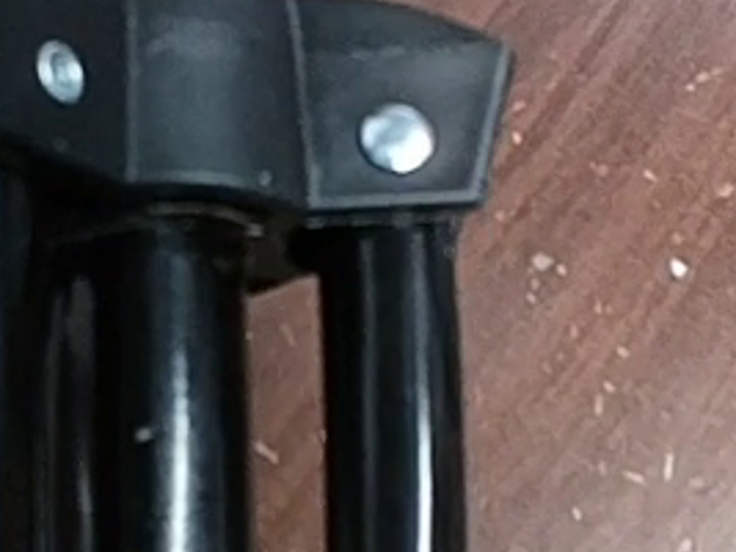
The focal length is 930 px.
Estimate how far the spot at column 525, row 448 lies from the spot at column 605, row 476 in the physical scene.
1.5 cm.

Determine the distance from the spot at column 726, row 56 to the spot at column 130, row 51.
16.4 cm.

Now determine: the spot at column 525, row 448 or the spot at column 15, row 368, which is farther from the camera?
The spot at column 525, row 448.

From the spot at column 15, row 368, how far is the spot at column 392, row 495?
3.2 cm.

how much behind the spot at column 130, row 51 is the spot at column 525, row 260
10.0 cm.

